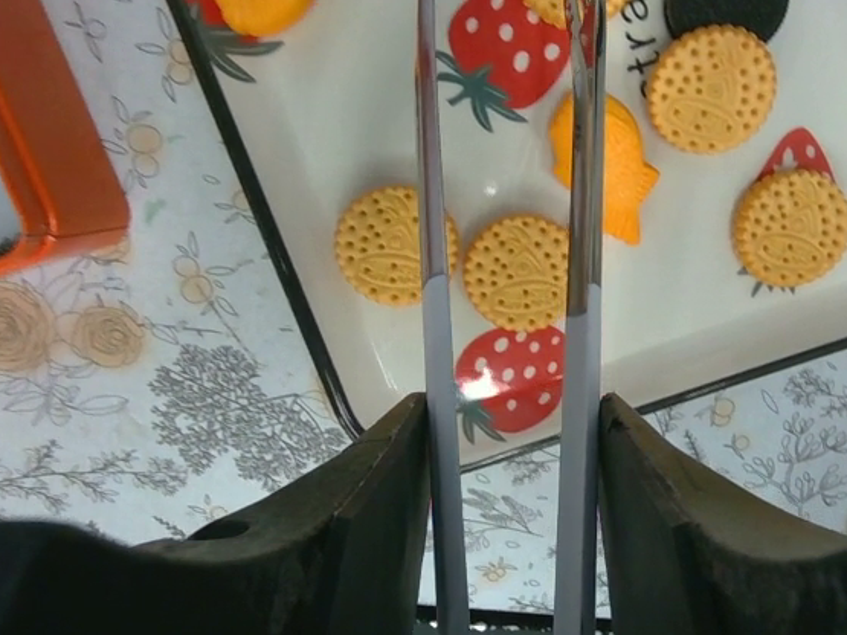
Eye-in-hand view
### From this vantage point, how far off is the white strawberry tray seen at (x=310, y=87)? Measure in centimeters. A rough figure will do. Leave out the unit.
25

### What does the round golden cookie seen at (x=711, y=90) measure across? Measure in centimeters. A rough figure will do. Leave out the unit.
5

### Estimate depth: the round golden cookie seen at (x=711, y=90). Measure in centimeters. A rough figure will do. Leave out the unit.
25

